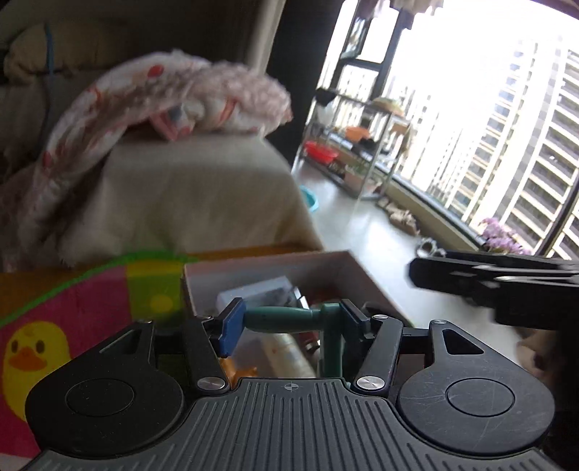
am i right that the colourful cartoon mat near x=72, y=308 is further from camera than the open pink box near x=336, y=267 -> No.
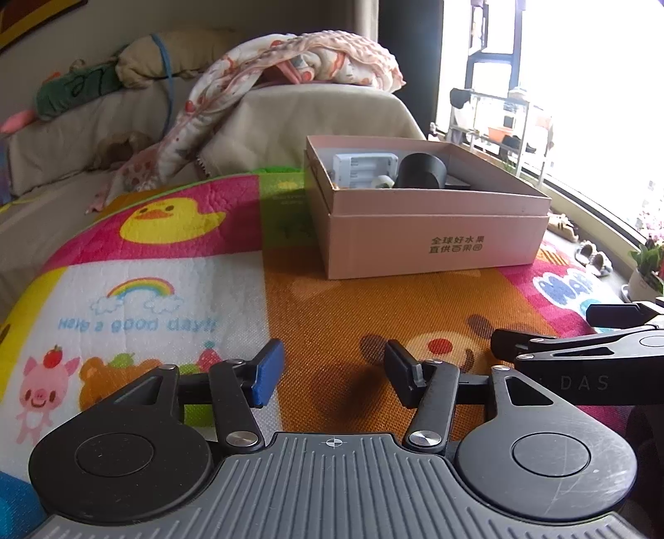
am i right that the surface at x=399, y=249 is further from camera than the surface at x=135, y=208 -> No.
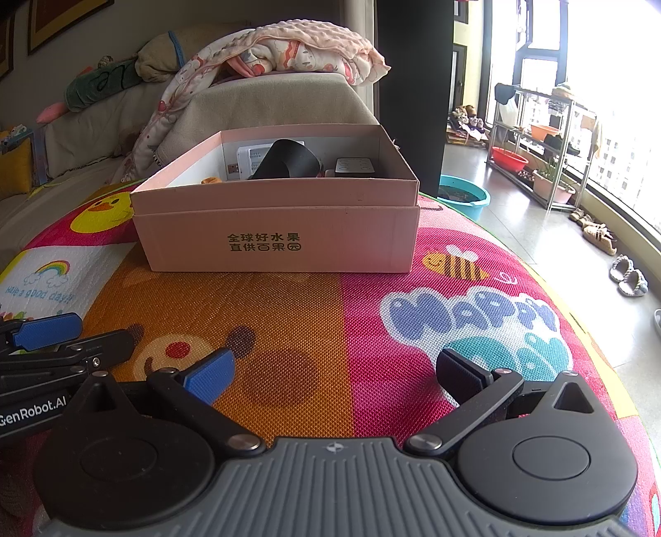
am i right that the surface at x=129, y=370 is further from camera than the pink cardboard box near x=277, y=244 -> No.
